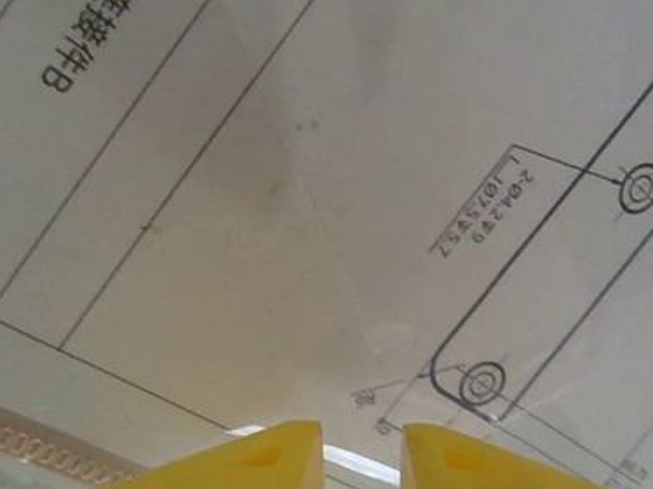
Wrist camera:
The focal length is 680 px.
Do you see a printed drawing anywhere? Reply YES or NO.
YES
What distance separates the surface at (63, 484) from the camera? Use centimeters.
9.8
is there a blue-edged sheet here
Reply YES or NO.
NO
